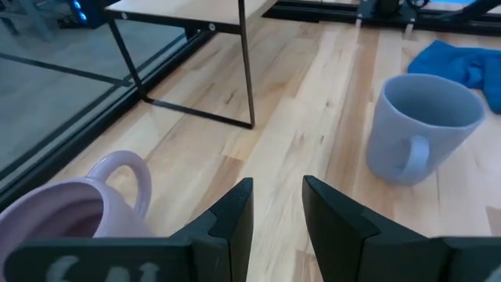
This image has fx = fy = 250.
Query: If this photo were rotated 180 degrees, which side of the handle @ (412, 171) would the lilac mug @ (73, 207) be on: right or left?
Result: right
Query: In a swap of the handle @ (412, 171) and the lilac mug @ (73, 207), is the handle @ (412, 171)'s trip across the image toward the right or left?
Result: left
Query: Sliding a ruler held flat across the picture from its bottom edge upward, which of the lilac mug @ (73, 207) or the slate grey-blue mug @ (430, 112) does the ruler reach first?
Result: the lilac mug
